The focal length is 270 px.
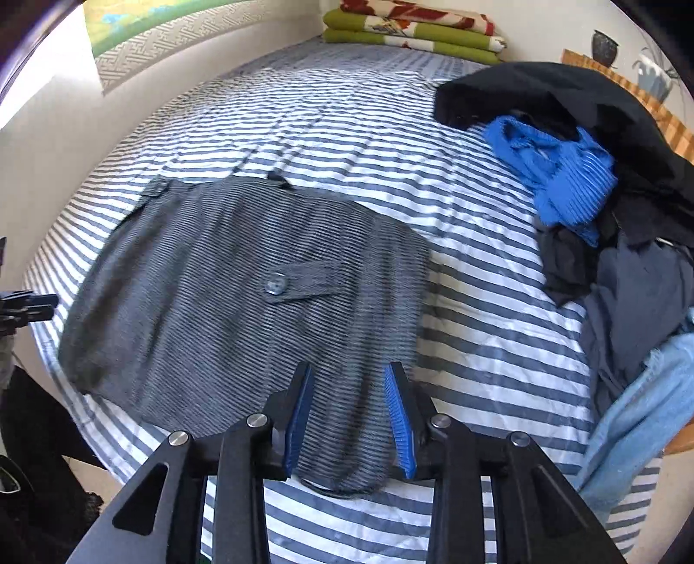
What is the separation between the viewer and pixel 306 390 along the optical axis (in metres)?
0.10

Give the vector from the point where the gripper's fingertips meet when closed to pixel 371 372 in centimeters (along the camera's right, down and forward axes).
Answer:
(1.2, 0.6, 3.4)

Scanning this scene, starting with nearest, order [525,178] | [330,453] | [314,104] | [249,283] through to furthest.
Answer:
[330,453] < [249,283] < [525,178] < [314,104]

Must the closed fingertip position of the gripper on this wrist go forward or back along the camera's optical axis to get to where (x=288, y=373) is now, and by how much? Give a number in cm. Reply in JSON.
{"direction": "forward", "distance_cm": 3.6}

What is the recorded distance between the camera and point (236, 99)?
1.574 feet

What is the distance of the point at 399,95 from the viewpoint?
422 mm

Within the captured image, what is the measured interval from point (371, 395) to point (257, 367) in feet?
0.25

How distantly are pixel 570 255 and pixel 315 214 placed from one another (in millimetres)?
254

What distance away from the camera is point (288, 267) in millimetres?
198

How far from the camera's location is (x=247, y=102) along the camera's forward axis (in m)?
0.46

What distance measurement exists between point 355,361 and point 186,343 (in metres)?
0.12

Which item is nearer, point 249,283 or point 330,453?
point 330,453

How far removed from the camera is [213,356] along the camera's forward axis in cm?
17.1

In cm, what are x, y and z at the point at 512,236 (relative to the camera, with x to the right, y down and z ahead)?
(17.3, -7.0, 25.0)

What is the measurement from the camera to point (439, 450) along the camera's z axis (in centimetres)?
6.8

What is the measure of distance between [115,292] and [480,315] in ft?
1.18

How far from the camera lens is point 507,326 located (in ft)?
0.68

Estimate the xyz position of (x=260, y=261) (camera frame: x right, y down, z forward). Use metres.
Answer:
(-0.069, -0.032, 0.204)

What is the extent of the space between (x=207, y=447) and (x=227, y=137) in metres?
0.47

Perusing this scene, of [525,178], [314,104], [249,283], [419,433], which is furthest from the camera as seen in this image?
[314,104]

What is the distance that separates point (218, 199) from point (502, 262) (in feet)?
0.94

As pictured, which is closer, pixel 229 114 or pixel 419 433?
pixel 419 433

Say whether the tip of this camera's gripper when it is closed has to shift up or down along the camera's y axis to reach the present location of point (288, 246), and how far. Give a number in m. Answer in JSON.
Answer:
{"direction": "up", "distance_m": 0.080}

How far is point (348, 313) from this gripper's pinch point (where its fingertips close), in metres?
0.06

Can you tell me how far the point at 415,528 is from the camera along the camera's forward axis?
0.14 metres

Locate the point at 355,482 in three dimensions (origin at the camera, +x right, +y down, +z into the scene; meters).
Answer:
(0.004, 0.108, 0.138)

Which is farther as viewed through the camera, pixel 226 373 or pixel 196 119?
pixel 196 119
